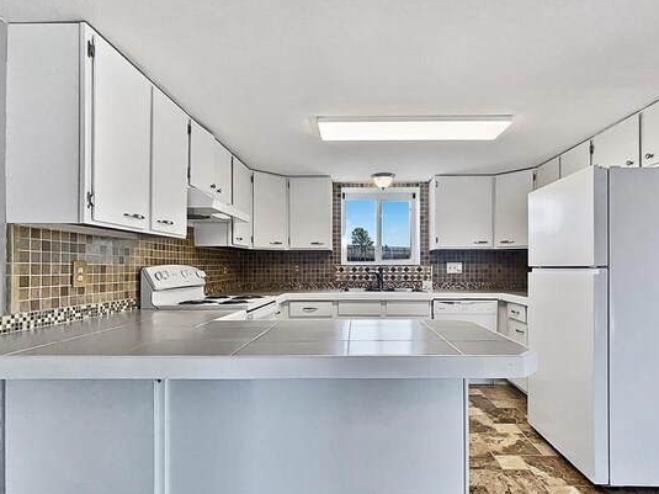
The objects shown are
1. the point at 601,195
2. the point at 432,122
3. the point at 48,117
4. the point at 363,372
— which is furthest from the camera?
the point at 432,122

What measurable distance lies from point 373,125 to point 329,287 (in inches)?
101

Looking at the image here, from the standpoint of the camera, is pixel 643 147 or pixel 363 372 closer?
pixel 363 372

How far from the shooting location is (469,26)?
1.85 m

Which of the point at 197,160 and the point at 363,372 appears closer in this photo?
the point at 363,372

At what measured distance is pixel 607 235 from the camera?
2.48 meters

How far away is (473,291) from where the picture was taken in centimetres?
489

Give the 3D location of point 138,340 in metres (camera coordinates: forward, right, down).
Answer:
(1.59, -0.63, 0.31)

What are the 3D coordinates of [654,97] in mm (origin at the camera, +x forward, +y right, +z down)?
(2653, 1764, -810)

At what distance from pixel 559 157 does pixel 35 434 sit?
13.3ft

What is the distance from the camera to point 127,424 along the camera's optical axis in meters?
1.46

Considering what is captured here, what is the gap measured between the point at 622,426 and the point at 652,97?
1.75 m

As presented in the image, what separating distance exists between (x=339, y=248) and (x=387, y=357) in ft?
13.6

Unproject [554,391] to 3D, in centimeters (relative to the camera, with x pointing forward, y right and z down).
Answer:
(288, 133, 85)

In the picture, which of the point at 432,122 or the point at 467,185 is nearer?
the point at 432,122

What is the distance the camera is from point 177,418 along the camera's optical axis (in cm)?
151

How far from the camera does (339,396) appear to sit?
1.53 meters

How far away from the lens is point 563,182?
2.82m

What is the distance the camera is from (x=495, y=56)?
6.93 feet

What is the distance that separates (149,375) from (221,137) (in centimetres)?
246

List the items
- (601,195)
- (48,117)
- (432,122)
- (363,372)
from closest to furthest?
1. (363,372)
2. (48,117)
3. (601,195)
4. (432,122)

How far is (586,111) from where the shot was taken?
289 centimetres

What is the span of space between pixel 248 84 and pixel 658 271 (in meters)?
2.27
